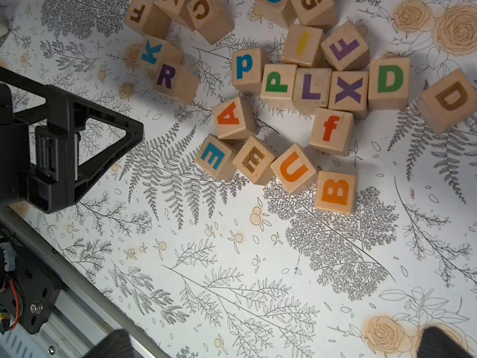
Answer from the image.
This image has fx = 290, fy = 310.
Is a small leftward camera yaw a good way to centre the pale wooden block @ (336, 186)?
No.
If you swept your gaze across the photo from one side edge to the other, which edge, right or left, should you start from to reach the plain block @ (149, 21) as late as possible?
Right.
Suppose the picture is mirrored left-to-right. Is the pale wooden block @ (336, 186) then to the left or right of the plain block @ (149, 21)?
Left.
